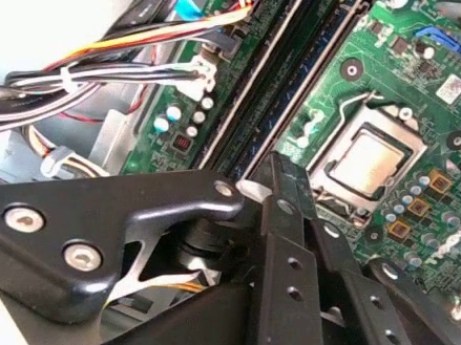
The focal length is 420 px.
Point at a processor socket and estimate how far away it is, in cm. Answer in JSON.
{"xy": [368, 156], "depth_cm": 23.3}
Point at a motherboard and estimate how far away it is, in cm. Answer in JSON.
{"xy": [423, 83], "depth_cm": 21.9}
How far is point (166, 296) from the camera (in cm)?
30.7
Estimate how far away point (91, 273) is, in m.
0.07
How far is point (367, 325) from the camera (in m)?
0.09
